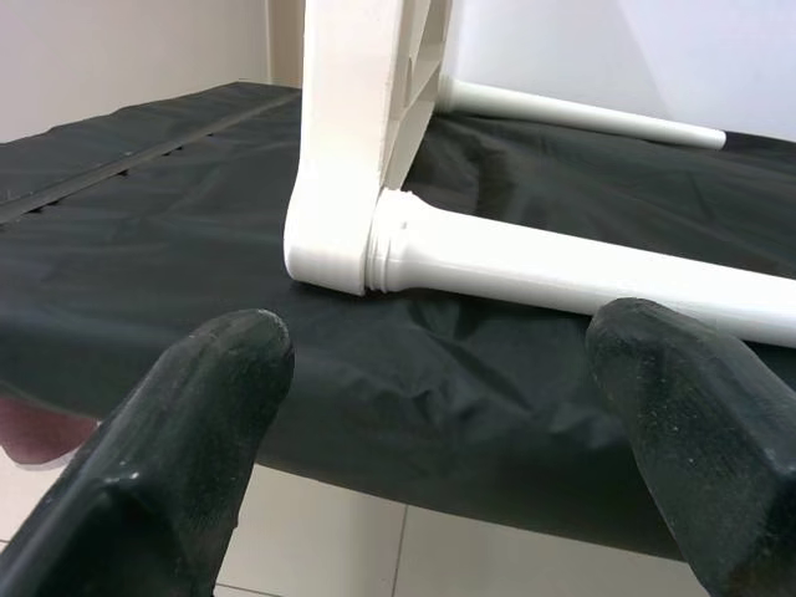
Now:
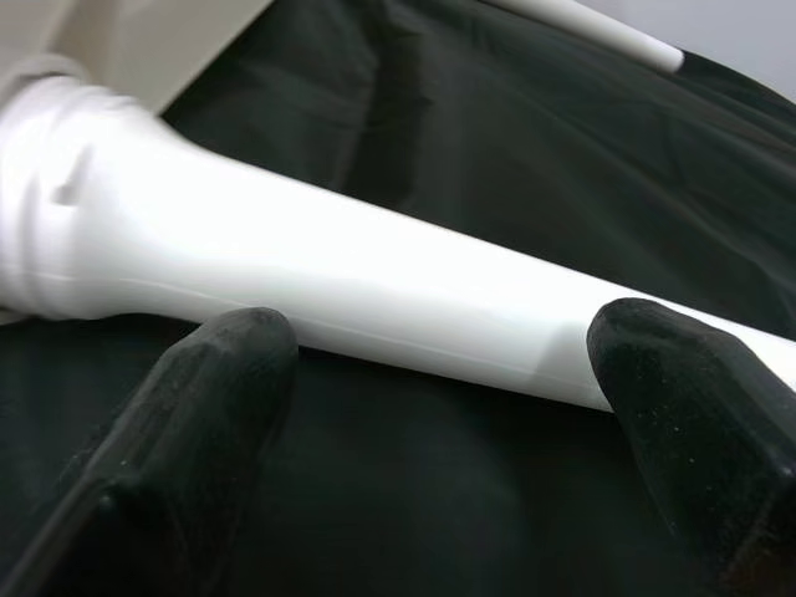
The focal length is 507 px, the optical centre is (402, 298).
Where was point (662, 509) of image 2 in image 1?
on the gripper
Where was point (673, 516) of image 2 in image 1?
on the gripper
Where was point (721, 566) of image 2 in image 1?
on the gripper
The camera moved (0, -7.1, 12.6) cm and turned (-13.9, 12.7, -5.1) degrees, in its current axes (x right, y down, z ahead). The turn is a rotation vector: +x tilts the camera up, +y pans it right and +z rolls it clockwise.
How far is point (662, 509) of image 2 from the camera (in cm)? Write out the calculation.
In image 1: it moves with the camera, so can't triangulate
Depth by eye ≈ 7.8 cm
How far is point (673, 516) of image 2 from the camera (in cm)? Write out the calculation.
In image 1: it moves with the camera, so can't triangulate
Depth by eye ≈ 7.5 cm
